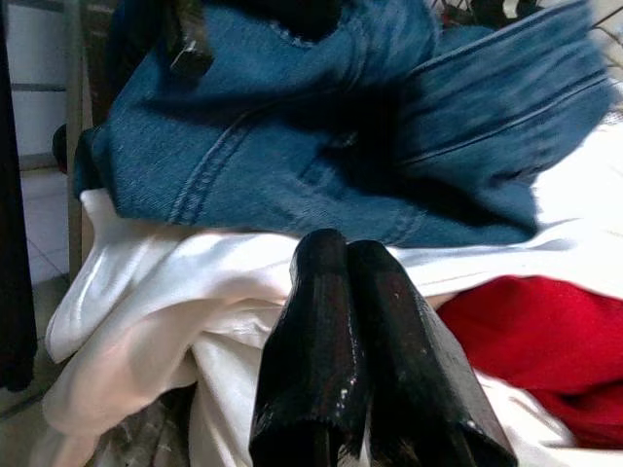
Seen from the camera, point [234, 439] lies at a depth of 9.6 inches.
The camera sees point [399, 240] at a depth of 7.1 inches.
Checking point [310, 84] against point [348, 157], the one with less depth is point [310, 84].
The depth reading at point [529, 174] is 6.9 inches.
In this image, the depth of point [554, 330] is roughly 6.4 inches.
